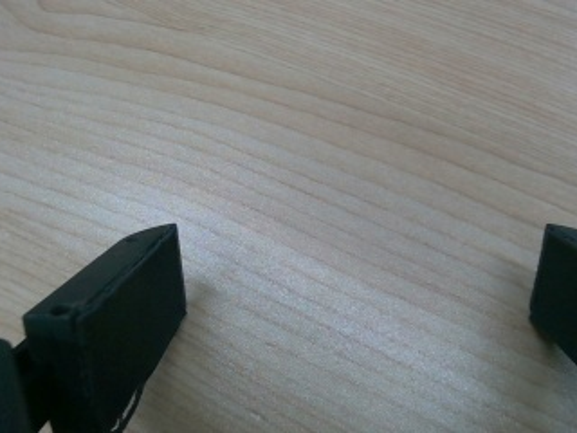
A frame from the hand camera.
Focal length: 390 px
**So how far away from us is point column 36, row 266 in this picture?
(a) 39.5cm
(b) 21.0cm
(c) 11.1cm**
c

**Which has the larger depth value, point column 255, row 195 or point column 523, row 305?
(a) point column 523, row 305
(b) point column 255, row 195**
b

**How far off is point column 309, row 219 from whoever took this picture?
(a) 11.1cm
(b) 22.2cm
(c) 88.3cm
(d) 44.3cm**
a

**How far away from the viewer does point column 119, row 390 sit?
(a) 17.6cm
(b) 28.9cm
(c) 10.8cm
(d) 6.6cm**
d

**What's the camera's distance to point column 532, row 184?
(a) 15.8cm
(b) 11.0cm**
b

**distance camera point column 377, row 273
(a) 5.1cm
(b) 10.2cm**
b

**distance point column 523, row 305 and point column 377, row 273
(a) 3.8cm
(b) 2.0cm**
a

